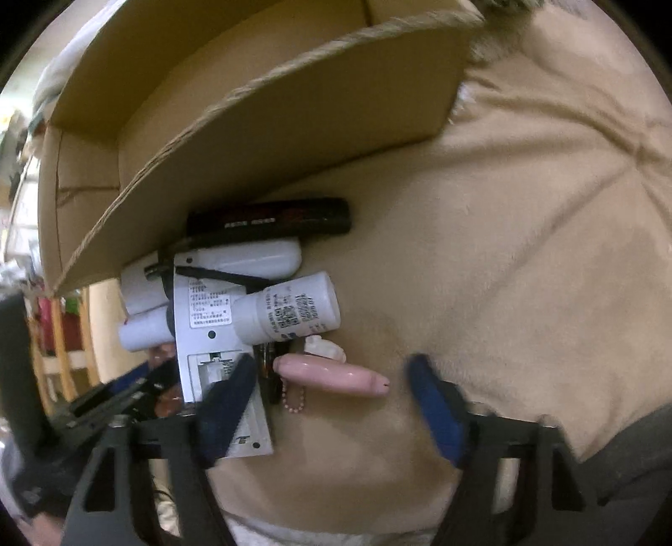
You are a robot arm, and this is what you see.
How far into the scene is the pink tube, counting from the camera? Roughly is fine. Write numbers in words.
four inches
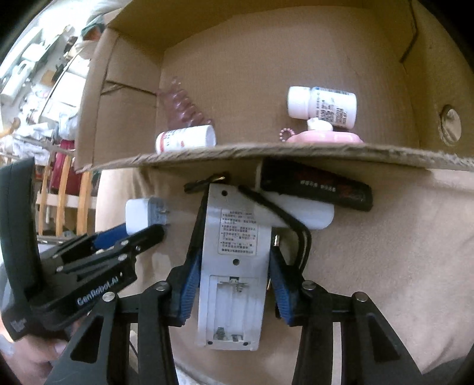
How far into the scene is the printed label at (x=237, y=229), counting from the camera? Roughly is fine. Write numbers in words.
four inches
